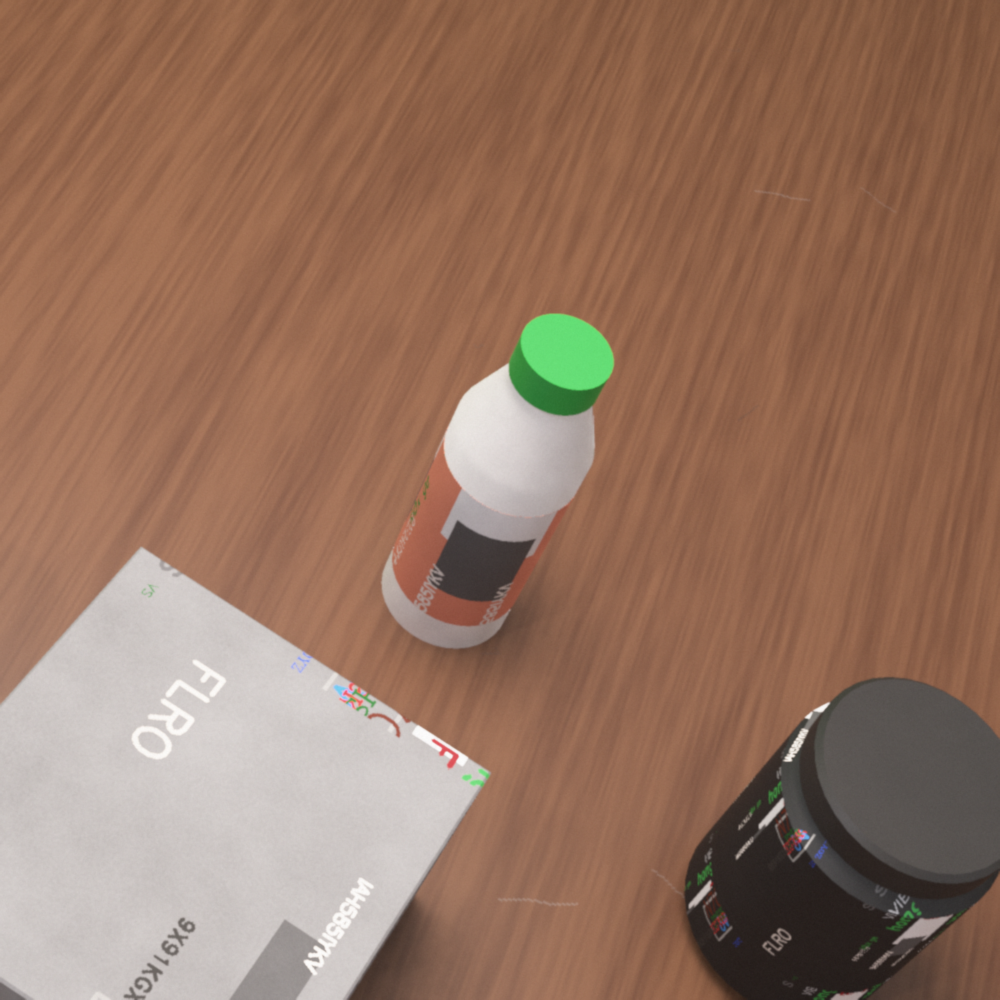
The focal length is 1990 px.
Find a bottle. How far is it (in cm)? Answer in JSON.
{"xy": [499, 486], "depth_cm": 62.8}
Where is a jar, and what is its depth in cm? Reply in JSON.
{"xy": [850, 845], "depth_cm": 58.0}
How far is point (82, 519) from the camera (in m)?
0.69
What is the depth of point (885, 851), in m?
0.57
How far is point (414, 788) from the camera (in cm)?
56.5
